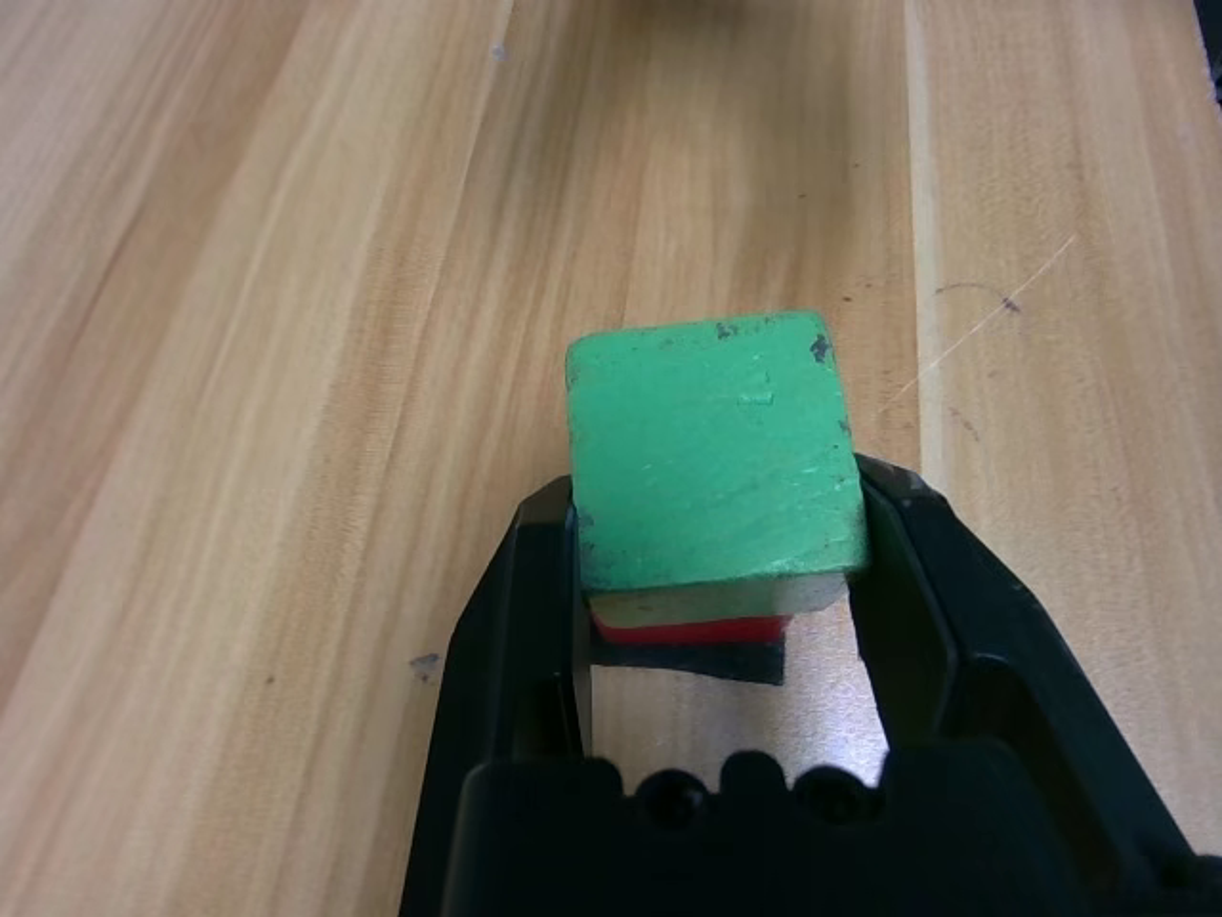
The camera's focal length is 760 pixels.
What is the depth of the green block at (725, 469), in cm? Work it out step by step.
Actual size ≈ 4.2 cm
Opposite edges: (574, 486), (853, 455)
Apparent size = √((853 − 574)² + (486 − 455)²) = 281 px
Distance = focal length × actual size / apparent size = 760 × 4.2 / 281 = 11.4 cm
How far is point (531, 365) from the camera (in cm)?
21.2
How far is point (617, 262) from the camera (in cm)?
22.3
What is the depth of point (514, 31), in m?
0.263
